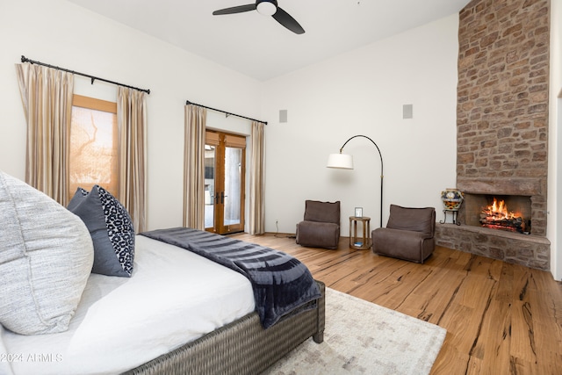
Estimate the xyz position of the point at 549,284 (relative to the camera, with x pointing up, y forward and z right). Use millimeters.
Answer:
(-1100, 3016, 3028)

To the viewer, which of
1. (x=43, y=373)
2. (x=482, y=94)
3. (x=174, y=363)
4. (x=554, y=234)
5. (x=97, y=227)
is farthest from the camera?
(x=482, y=94)

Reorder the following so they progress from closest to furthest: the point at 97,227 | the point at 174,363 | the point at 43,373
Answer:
the point at 43,373
the point at 174,363
the point at 97,227

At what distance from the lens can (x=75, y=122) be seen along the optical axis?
3688mm

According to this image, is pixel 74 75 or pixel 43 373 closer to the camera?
pixel 43 373

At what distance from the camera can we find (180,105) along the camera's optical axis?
4.84m

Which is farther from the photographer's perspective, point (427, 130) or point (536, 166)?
point (427, 130)

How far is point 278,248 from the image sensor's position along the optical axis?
4.77 metres

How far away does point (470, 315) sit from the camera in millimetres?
2344

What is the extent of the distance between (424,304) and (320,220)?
2716 millimetres

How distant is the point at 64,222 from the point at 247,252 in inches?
42.2

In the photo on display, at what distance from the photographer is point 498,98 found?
4141mm

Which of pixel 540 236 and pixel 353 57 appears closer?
pixel 540 236

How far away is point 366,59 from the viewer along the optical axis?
525cm

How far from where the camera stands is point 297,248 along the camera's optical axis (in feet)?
15.7

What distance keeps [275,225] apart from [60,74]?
15.1ft

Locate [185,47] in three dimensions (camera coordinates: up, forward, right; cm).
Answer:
(254, 486, -173)

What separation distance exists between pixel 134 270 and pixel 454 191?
15.5ft

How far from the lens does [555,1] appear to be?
3316mm

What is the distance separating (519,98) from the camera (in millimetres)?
3920

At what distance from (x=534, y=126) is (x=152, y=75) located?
586cm

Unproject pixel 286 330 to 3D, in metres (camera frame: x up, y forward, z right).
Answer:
(-0.87, 1.62, 0.03)

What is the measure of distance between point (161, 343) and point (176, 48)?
16.5 ft
